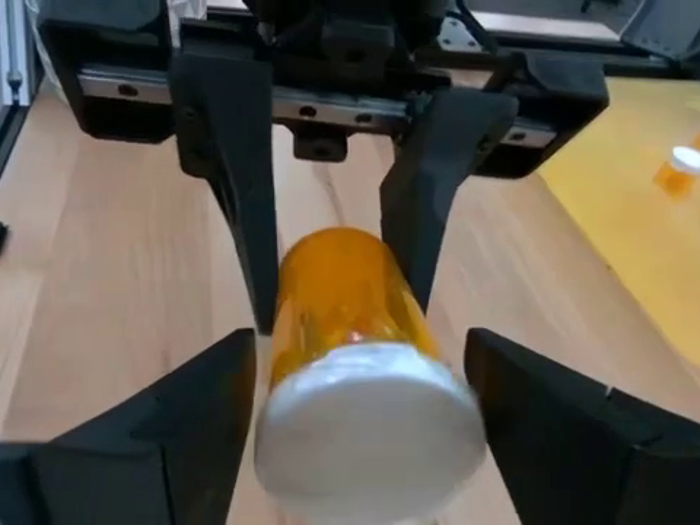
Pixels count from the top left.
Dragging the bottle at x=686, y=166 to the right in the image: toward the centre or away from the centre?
away from the centre
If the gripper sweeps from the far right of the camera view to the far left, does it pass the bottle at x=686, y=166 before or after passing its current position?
before
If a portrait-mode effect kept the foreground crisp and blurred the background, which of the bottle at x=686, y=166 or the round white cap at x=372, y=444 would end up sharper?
the round white cap
